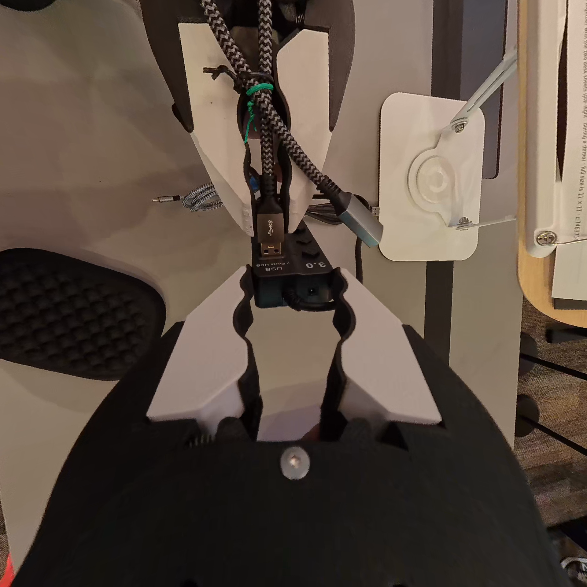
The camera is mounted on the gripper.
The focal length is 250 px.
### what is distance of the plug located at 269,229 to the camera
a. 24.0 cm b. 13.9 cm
b. 13.9 cm

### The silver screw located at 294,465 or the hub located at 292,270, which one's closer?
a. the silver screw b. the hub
a. the silver screw

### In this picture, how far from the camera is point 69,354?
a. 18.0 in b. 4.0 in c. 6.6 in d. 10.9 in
d. 10.9 in

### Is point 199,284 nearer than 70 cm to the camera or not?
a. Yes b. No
a. Yes

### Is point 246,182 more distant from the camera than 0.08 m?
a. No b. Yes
b. Yes

